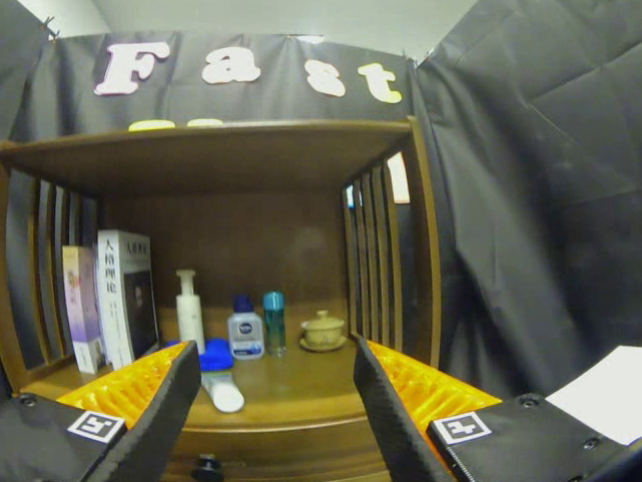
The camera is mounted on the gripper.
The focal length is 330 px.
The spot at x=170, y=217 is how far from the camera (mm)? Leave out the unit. 670
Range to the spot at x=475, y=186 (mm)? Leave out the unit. 1021
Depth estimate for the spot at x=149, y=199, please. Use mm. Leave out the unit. 660
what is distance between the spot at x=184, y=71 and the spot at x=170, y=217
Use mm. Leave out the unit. 613
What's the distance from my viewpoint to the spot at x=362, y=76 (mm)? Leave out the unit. 1061
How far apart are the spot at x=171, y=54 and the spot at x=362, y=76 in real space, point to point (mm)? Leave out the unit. 691
